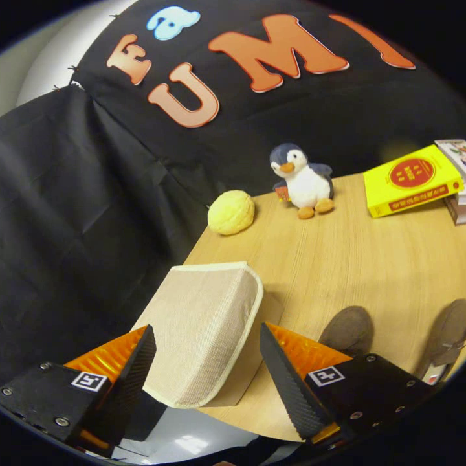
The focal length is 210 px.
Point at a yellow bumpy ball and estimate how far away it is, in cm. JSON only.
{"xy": [231, 211], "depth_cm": 67.1}
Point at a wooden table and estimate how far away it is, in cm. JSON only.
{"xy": [366, 259], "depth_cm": 34.6}
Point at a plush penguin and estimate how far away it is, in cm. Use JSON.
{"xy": [304, 178], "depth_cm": 51.9}
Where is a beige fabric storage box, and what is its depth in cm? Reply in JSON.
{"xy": [197, 304], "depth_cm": 30.8}
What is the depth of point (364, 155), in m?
0.514
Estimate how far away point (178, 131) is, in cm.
89.3
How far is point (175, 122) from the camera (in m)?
0.844
